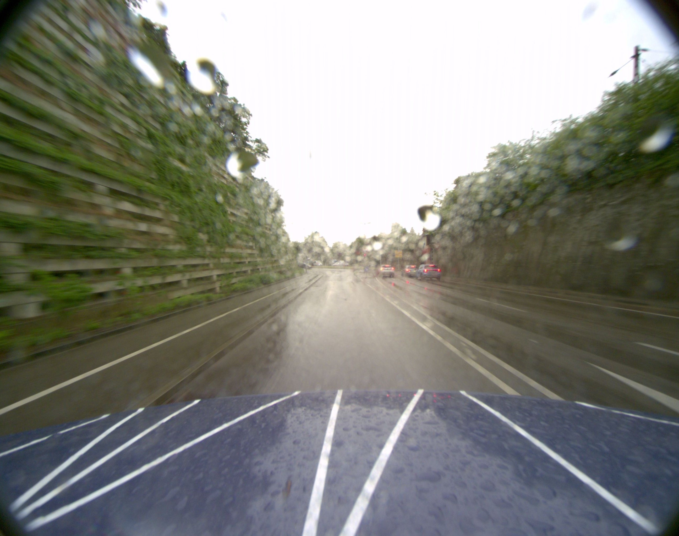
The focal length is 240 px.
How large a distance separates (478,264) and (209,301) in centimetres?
1969

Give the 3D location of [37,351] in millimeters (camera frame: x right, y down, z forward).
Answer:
(-5274, 1398, 4139)

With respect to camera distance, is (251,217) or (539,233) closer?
(539,233)

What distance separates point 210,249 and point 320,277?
16732mm

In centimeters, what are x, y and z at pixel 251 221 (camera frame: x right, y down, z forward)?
(-758, -420, 2033)

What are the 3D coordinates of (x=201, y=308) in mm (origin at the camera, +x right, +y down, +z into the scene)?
(-4817, 1313, 8215)

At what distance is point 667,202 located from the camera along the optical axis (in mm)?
7917

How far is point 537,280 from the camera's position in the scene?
42.3ft

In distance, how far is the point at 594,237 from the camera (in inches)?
401

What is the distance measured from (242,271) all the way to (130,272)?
781 cm

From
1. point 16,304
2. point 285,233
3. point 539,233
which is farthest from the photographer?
point 285,233

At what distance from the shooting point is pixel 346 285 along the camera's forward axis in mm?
18002

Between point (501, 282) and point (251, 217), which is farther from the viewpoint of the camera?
point (251, 217)

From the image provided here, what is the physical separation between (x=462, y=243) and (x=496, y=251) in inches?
253

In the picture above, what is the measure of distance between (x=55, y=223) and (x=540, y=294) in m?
17.4

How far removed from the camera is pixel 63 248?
5.48 meters

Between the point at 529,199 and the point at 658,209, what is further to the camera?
the point at 529,199

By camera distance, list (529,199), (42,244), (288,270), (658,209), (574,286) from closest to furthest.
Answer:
(42,244) < (658,209) < (574,286) < (529,199) < (288,270)

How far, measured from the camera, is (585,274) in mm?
10211

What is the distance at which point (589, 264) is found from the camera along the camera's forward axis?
10.2 m

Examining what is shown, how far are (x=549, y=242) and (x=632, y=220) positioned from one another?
3752 mm

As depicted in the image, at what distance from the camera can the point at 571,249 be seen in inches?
441

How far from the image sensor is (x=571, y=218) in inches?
455
